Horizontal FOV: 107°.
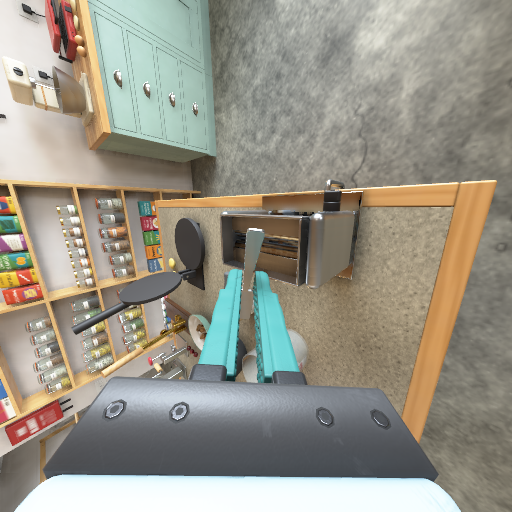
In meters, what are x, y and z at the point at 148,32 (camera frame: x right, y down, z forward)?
(-0.735, -1.529, 1.292)

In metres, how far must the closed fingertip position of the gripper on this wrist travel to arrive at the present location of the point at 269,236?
0.145

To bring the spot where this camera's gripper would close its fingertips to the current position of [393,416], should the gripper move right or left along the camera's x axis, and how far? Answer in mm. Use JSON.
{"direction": "right", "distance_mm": 44}

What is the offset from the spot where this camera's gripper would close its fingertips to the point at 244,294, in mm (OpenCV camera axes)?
(-6, 22, 42)

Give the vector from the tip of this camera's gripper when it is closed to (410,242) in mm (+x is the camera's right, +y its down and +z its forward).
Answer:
(233, -40, 109)

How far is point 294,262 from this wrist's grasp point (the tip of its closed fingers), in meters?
0.121

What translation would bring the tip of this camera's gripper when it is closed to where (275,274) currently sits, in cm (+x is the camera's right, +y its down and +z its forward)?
(3.6, 0.8, 11.8)

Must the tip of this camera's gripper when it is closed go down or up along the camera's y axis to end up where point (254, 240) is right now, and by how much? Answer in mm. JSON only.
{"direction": "up", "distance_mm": 30}

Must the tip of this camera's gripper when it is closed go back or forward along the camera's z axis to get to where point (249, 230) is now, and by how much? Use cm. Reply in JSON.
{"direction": "back", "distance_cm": 5.1}

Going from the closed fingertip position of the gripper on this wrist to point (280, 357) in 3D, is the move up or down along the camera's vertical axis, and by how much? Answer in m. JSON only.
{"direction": "down", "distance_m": 0.021}

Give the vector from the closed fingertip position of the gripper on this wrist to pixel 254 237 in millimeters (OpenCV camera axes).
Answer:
(6, -32, -46)

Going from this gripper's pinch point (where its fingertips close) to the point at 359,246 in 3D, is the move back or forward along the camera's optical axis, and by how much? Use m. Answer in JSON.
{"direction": "forward", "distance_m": 0.156}

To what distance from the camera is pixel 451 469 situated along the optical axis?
41.69 inches

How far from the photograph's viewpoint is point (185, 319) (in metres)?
0.831

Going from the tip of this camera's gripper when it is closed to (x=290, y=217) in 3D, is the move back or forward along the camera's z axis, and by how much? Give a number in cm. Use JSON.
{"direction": "forward", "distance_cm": 6.5}

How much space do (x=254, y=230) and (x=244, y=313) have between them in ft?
0.615

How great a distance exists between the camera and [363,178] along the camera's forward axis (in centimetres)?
107.4

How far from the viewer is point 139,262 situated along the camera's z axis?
1969 millimetres
